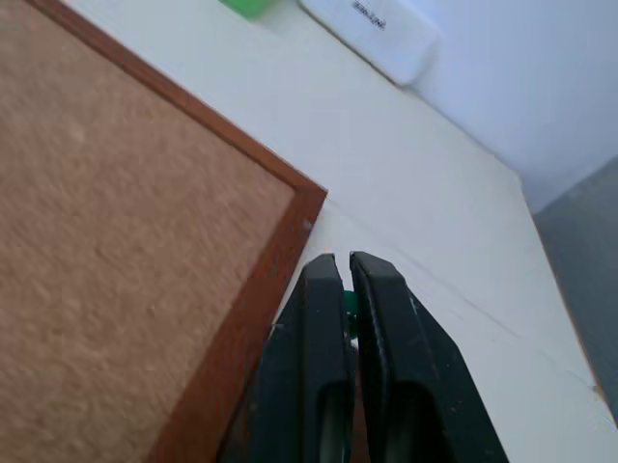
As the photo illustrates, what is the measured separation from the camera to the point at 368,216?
28.4 cm

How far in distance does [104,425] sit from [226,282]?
68 mm

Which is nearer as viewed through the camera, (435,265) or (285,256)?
(285,256)

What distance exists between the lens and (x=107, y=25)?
251 mm

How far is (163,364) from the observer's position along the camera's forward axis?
12.7cm

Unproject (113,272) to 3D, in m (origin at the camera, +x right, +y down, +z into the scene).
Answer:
(-0.069, 0.015, 0.136)

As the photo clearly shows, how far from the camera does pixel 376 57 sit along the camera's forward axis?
0.510m

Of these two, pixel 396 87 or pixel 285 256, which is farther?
pixel 396 87

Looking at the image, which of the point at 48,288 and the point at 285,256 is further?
the point at 285,256

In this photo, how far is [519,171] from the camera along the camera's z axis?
61.9 cm

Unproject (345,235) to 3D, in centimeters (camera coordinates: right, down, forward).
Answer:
(2.7, 0.3, 25.2)

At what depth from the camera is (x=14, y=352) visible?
0.348 feet

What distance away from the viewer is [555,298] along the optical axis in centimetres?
39.6

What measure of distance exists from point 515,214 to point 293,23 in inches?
14.71

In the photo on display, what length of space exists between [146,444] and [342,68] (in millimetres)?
450

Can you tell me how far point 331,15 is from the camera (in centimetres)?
49.4

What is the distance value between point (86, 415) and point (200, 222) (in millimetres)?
89

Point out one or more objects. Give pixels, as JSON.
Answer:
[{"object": "green pushpin", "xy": [351, 304]}]
